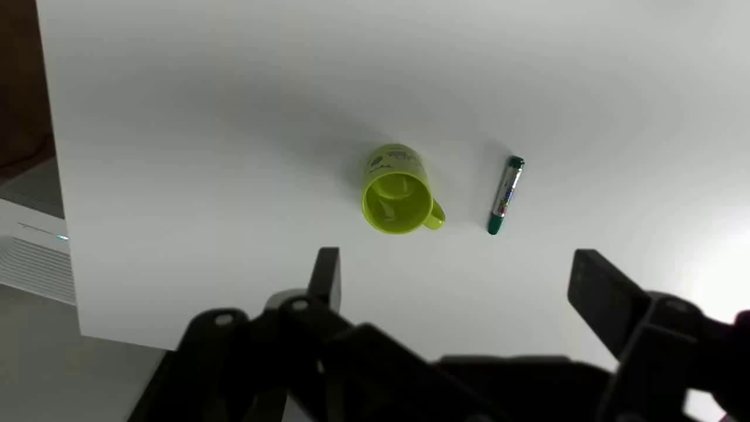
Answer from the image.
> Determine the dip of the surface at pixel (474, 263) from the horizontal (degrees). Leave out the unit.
0
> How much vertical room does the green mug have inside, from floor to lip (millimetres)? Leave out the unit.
85
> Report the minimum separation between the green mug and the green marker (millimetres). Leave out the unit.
82
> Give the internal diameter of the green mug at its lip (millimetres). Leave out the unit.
81
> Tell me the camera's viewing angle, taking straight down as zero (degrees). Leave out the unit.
29
